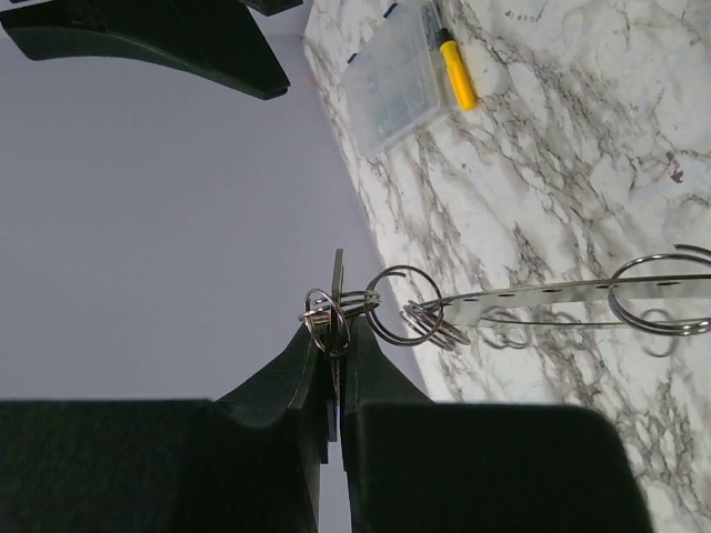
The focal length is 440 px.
Estimate the distance from the camera to the spot at pixel 321,365. (Unit: inches) Just the number.

4.3

So how far away from us is the spot at pixel 502,220 in this picture, in inches? Just the number.

19.8

Tell me how far into the scene the spot at pixel 27,119 sits, measured from the camera. (Unit: inches) Just the number.

26.3

Would the spot at pixel 96,30 be more than 3 inches from the camera in this shot? Yes or no?

yes

